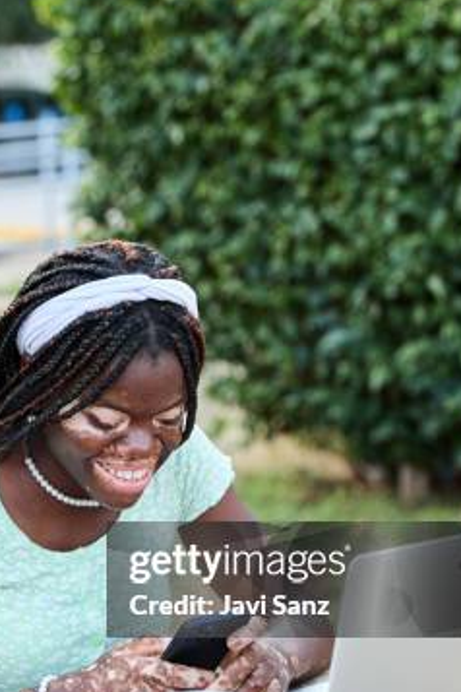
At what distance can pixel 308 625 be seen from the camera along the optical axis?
2.59 m

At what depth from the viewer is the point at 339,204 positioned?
6797 millimetres

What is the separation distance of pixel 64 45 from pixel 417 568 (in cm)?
586

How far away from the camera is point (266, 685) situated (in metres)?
2.41

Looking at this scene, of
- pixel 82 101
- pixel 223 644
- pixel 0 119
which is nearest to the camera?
pixel 223 644

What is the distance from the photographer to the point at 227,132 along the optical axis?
7.09 m

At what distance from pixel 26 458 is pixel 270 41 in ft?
14.9

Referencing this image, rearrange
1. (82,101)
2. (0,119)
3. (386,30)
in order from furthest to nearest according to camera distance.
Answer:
(0,119)
(82,101)
(386,30)

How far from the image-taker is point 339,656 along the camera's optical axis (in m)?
1.97

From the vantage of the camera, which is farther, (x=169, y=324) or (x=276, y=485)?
(x=276, y=485)

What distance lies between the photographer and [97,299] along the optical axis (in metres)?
2.49

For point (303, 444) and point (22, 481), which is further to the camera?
point (303, 444)

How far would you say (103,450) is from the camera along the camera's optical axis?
2431 mm

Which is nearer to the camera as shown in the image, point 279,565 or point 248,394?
point 279,565

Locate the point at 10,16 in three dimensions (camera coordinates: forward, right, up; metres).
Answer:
(25.78, -3.06, 4.58)

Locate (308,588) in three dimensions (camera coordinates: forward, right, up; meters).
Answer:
(2.51, 0.11, -0.33)

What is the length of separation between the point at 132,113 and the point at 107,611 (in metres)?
5.09

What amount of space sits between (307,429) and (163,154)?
1.24 meters

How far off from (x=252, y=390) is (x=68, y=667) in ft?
15.7

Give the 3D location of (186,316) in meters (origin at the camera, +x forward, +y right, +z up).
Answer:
(2.55, -0.06, 0.04)

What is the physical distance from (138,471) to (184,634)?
0.74ft

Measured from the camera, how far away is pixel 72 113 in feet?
25.6

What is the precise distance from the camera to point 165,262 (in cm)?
265
